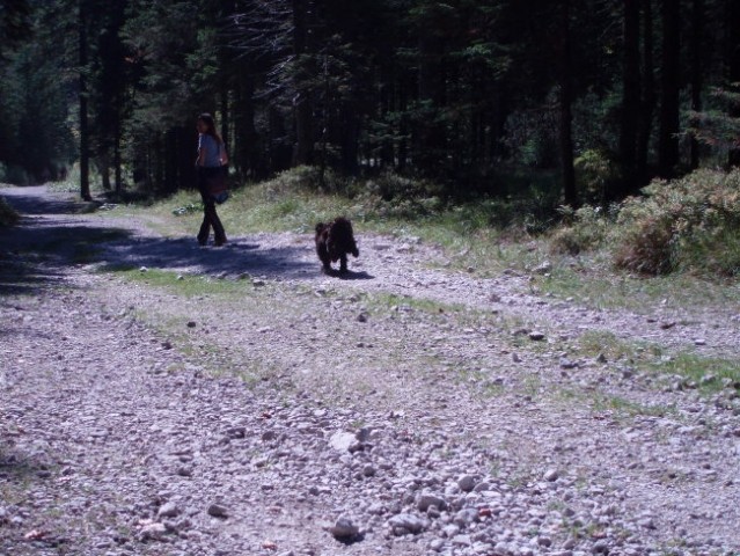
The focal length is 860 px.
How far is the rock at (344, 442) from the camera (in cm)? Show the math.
Endpoints: (329, 442), (359, 442)
Physical size ≈ 21.3 cm
Size in pixels = 359 − 329 = 30 px
Distance from the camera = focal length × physical size / size in pixels = 860 × 21.3 / 30 = 610.6 cm
